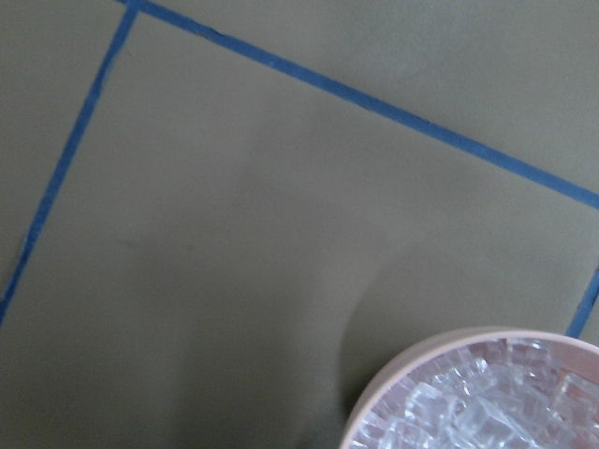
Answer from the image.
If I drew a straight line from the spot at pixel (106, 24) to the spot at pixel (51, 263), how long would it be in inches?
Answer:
Looks like 7.4 in.
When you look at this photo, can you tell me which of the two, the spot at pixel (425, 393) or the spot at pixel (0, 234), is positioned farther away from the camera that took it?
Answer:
The spot at pixel (0, 234) is the more distant one.
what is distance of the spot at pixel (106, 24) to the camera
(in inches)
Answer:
About 12.9 in.
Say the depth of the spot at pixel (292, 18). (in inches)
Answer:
12.7 in or so.
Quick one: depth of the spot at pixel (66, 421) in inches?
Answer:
It's 13.4 in away.
